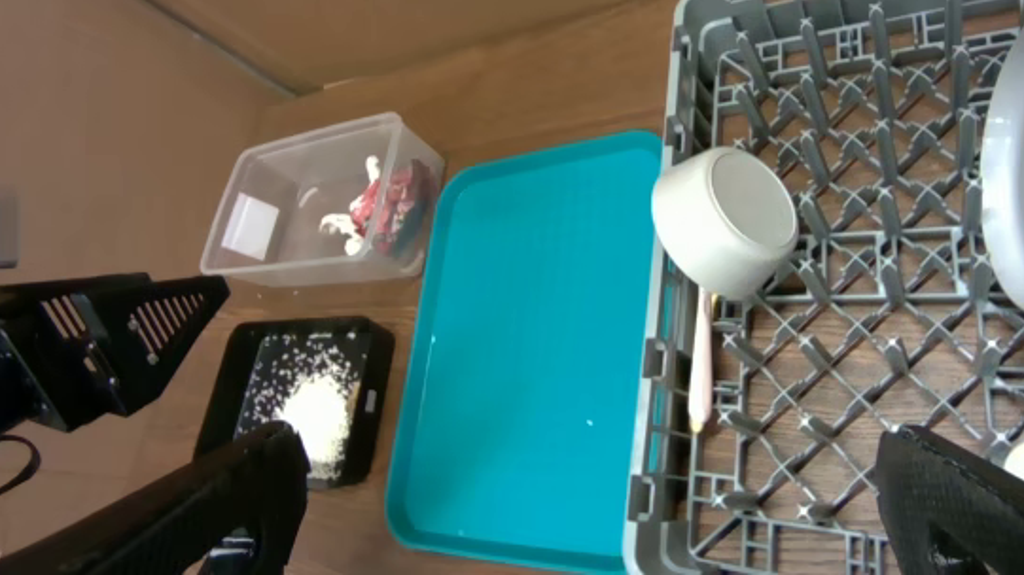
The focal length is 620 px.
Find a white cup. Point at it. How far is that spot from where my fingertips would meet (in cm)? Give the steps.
Where the fingertips would meet: at (589, 456), depth ≈ 9.5 cm
White cup: at (723, 214), depth ≈ 42.9 cm
Ahead = object depth - fingertip depth = 42.9 - 9.5 = 33.4 cm
Right of the fingertips ≈ 9.3 cm
Down from the fingertips ≈ -4.6 cm
Straight-line distance = sqrt(ahead^2 + right^2 + down^2) = sqrt(33.4^2 + 9.3^2 + (-4.6)^2) = 35.0 cm
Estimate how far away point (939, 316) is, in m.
0.45
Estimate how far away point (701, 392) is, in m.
0.47
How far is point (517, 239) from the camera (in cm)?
68.1
